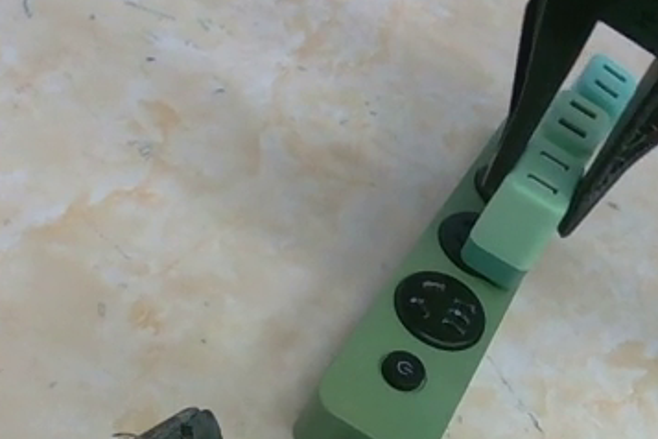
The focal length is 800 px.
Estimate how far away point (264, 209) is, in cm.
34.0
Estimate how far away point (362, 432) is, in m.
0.258
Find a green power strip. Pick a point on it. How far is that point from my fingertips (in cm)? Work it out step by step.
Where the fingertips would meet: at (442, 430), depth ≈ 14.9 cm
Green power strip: at (399, 373), depth ≈ 27.4 cm
Ahead = object depth - fingertip depth = 27.4 - 14.9 = 12.5 cm
Right of the fingertips ≈ -1.5 cm
Down from the fingertips ≈ -0.3 cm
Distance = sqrt(ahead^2 + right^2 + down^2) = sqrt(12.5^2 + (-1.5)^2 + (-0.3)^2) = 12.6 cm
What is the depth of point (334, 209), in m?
0.357
